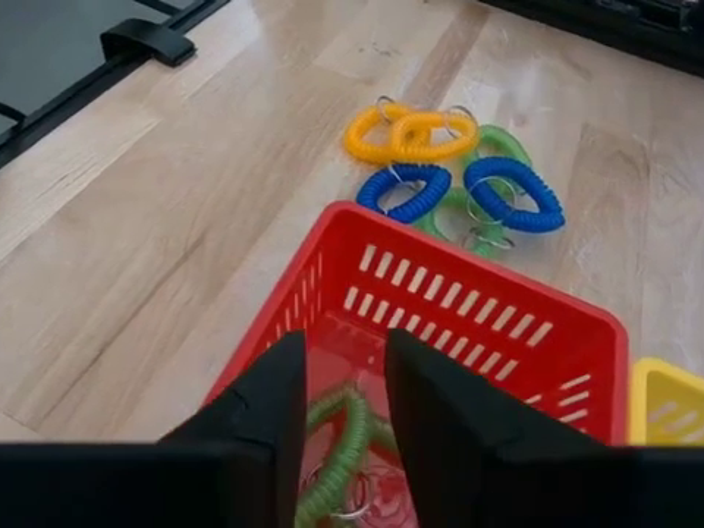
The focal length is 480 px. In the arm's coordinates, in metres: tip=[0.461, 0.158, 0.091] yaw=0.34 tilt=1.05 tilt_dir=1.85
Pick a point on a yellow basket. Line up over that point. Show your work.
Yellow basket: at (687, 412)
Spot straight below the gripper: (302, 462)
Gap right in the image: about 0.121 m
Gap up in the image: about 0.007 m
Image right, in the arm's axes = (cos(yaw), sin(yaw)) = (cos(0.34), sin(0.34)) = (0.943, 0.333)
Image up, in the arm's axes = (-sin(yaw), cos(yaw)) = (-0.333, 0.943)
Move = gap right * image right + gap up * image up = 0.121 * (0.943, 0.333) + 0.007 * (-0.333, 0.943) = (0.112, 0.047) m
Goal = tip + move = (0.461, 0.158) + (0.112, 0.047) = (0.573, 0.205) m
Length of the move = sqrt(0.112^2 + 0.047^2) = 0.121 m
Lined up already (within 0.02 m)? 0.121 >= 0.02, so no
